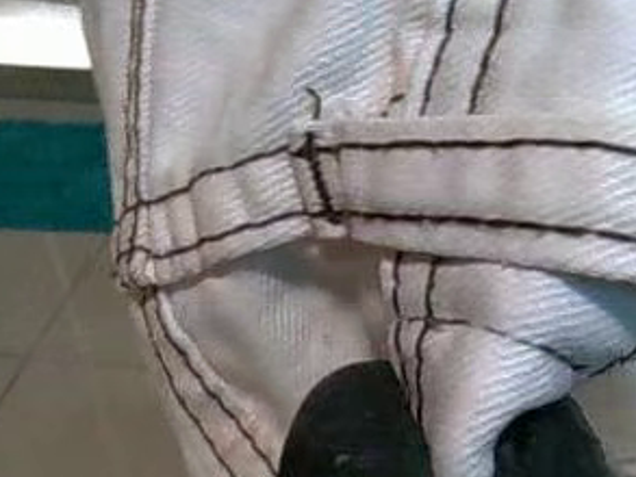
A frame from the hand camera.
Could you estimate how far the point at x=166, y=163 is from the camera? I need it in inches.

5 in

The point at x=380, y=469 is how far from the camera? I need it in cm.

6 cm

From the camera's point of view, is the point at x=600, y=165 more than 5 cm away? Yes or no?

yes

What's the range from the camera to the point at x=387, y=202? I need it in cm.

9 cm

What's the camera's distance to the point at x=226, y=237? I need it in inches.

5 in

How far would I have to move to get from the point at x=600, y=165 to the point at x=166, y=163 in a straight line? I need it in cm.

7 cm

